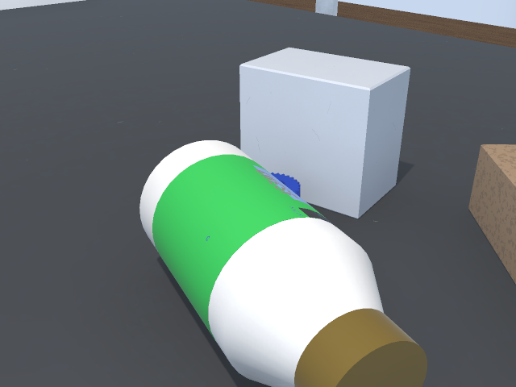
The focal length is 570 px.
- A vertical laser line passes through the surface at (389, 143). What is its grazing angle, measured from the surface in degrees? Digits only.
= 0
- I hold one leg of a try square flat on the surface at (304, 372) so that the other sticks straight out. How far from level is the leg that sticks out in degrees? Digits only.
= 18
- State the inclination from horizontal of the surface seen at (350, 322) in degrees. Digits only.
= 8
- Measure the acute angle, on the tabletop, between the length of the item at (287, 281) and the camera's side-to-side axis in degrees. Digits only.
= 63
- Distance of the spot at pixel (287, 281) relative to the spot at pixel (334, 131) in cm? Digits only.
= 11.6
